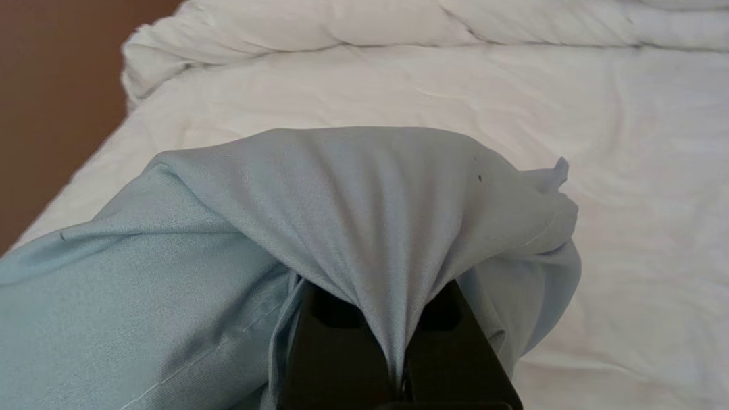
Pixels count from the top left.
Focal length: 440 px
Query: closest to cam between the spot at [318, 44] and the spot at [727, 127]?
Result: the spot at [727, 127]
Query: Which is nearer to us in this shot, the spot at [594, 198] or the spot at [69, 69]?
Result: the spot at [594, 198]
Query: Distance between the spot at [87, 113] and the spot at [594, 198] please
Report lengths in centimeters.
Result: 192.2 cm
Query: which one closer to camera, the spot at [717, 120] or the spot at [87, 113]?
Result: the spot at [717, 120]
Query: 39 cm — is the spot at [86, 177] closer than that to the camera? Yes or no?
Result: no
